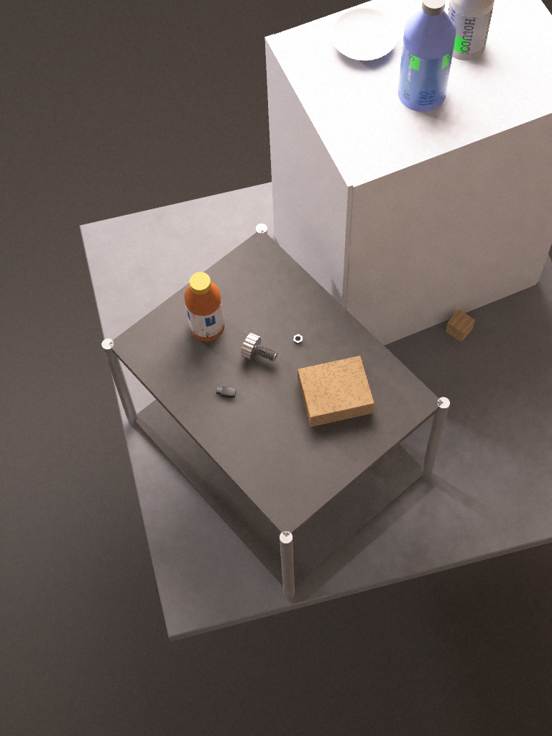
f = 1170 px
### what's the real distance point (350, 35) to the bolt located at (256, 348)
0.5 m

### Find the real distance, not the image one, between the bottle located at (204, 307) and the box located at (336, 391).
0.2 m

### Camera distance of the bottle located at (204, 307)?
1.7 m

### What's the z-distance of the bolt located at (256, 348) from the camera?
1.8 m

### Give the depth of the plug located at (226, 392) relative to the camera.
1.8 m

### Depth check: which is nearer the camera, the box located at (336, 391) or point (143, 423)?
the box located at (336, 391)

